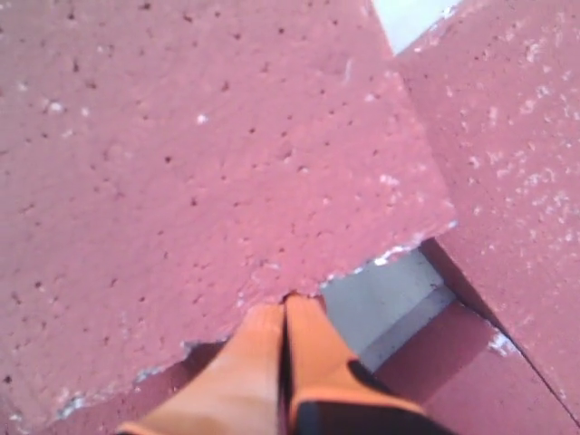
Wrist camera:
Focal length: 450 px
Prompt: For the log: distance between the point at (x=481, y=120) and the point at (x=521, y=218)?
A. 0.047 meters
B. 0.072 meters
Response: A

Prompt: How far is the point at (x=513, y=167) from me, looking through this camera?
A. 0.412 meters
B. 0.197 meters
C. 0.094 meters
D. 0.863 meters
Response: B

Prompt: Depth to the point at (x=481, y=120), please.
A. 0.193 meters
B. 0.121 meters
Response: A

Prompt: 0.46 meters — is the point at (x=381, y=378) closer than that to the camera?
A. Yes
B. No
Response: A

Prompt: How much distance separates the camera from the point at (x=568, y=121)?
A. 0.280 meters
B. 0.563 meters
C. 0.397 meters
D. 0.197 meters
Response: D

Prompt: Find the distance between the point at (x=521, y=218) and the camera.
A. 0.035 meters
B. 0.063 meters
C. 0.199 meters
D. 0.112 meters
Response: C

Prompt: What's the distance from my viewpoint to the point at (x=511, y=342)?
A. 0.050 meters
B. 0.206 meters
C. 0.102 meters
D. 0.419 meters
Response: B

